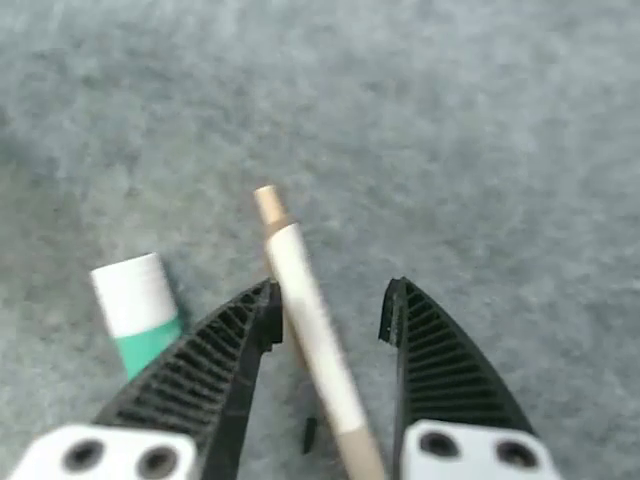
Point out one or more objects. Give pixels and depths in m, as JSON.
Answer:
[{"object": "glue stick", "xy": [132, 297], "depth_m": 0.139}]

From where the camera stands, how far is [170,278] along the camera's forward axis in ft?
0.499

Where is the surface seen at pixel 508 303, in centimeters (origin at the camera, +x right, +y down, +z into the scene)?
(5.8, 2.0, 13.5)

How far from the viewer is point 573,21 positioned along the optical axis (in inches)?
4.86

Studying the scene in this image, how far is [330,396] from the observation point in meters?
0.139

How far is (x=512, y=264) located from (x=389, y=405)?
0.058 m

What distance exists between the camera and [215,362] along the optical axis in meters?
0.101

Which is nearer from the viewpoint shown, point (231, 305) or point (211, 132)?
point (231, 305)

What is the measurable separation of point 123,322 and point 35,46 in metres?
0.096

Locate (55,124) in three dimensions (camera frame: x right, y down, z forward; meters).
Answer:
(-0.086, -0.037, 0.153)

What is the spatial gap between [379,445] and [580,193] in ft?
0.321

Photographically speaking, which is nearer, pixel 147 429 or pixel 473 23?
pixel 147 429

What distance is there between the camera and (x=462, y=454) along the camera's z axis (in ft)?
0.238

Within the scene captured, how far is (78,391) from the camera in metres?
0.164

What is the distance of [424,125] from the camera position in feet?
0.436

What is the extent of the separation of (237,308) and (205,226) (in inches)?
1.57

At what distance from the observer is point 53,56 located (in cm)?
15.0
